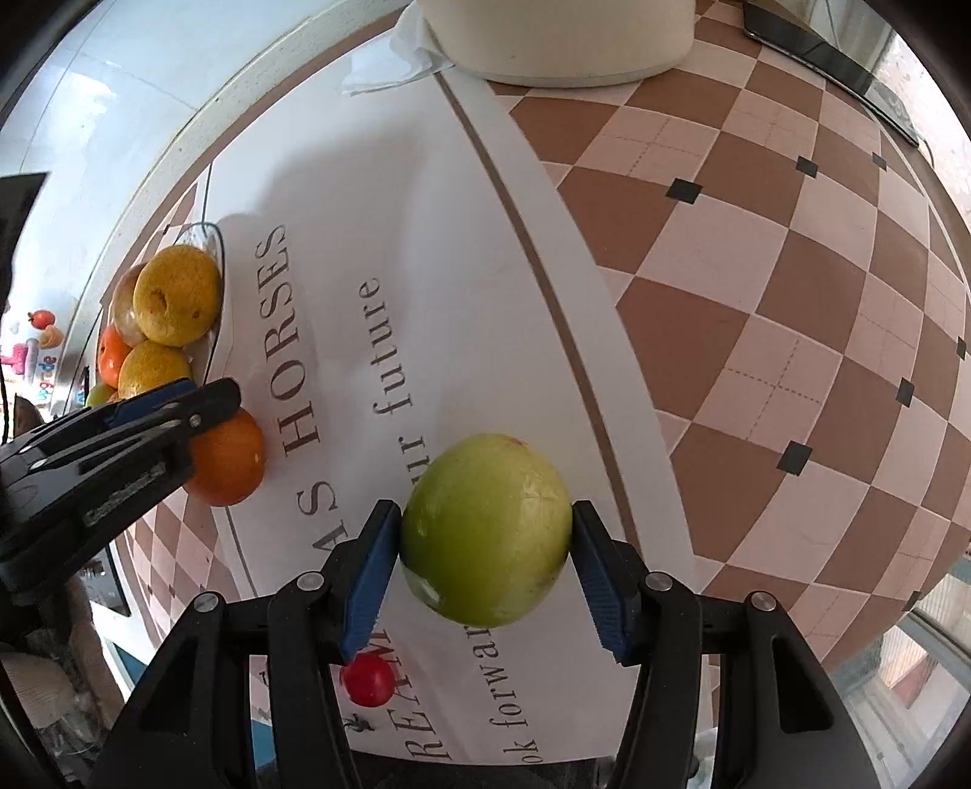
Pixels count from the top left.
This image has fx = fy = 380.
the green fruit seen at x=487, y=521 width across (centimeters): 5
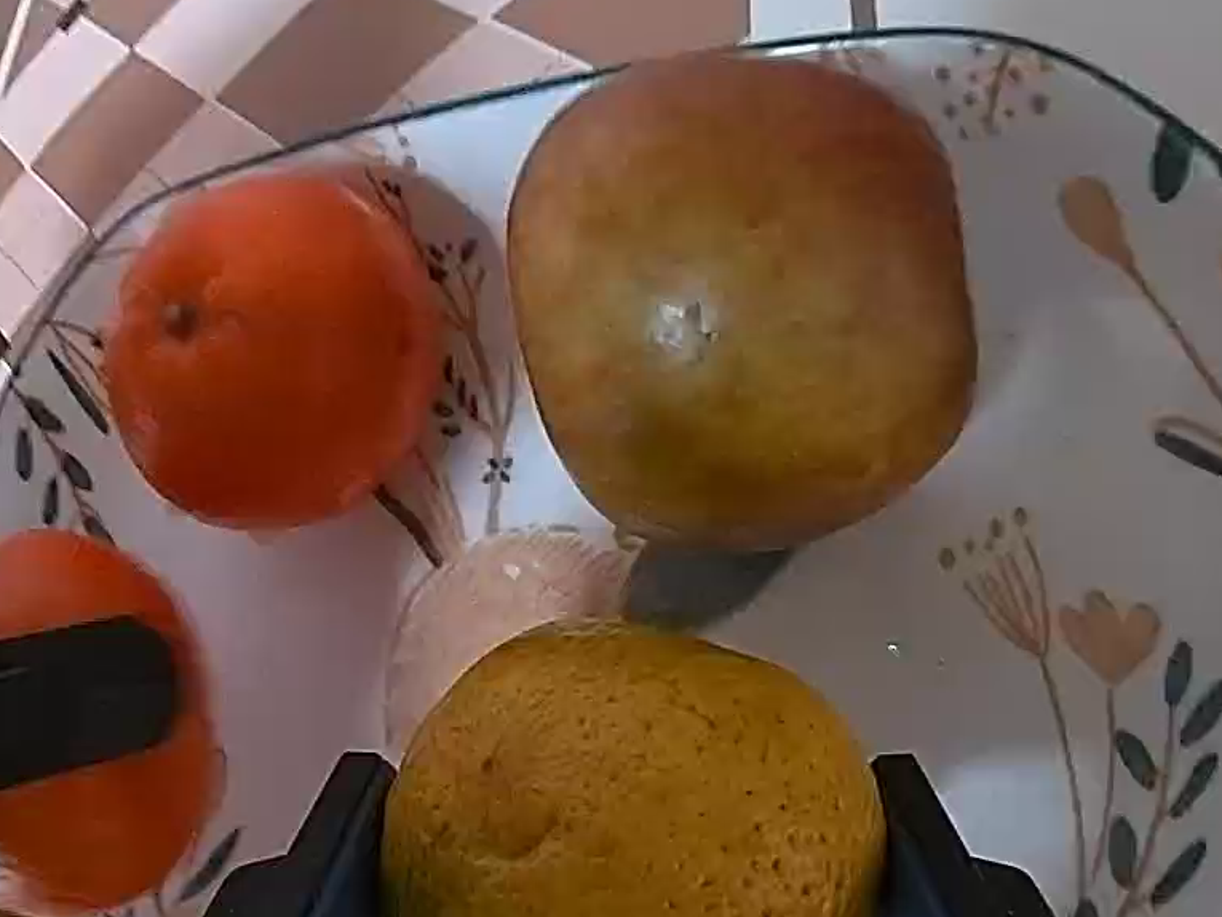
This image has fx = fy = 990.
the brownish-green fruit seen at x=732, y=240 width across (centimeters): 5
